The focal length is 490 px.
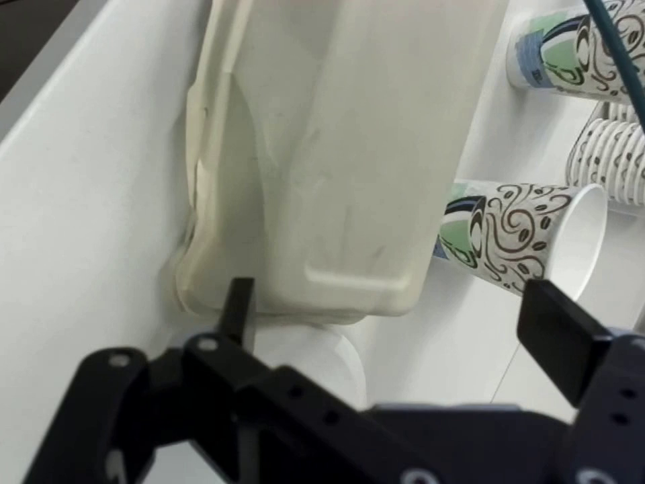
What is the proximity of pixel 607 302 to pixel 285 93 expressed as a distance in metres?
0.569

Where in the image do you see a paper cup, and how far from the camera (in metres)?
(518, 234), 0.313 metres

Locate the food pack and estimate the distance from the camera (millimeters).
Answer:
(364, 168), 211 millimeters

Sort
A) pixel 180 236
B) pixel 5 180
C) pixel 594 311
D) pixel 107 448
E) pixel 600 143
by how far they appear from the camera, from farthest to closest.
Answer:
pixel 594 311 > pixel 600 143 > pixel 180 236 > pixel 5 180 > pixel 107 448

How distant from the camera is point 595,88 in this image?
0.386 m

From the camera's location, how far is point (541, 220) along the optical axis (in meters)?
0.306

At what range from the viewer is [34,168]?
0.186 metres

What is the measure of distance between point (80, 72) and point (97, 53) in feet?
0.035

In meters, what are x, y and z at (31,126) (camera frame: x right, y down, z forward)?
(-0.111, -0.044, 0.183)

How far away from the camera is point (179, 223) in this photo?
238mm

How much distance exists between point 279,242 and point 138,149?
8.0cm

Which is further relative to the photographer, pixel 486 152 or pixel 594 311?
pixel 594 311

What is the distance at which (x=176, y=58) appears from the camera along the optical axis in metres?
0.216

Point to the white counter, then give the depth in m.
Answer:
(28, 269), 0.194 m

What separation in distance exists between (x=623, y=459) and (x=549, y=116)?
506 mm

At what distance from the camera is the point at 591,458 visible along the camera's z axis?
0.075 meters

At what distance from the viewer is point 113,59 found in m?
0.197

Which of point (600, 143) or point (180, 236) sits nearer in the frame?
point (180, 236)

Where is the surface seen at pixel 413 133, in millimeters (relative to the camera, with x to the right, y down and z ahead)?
(41, -49, 227)

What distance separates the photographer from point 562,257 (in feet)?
1.078
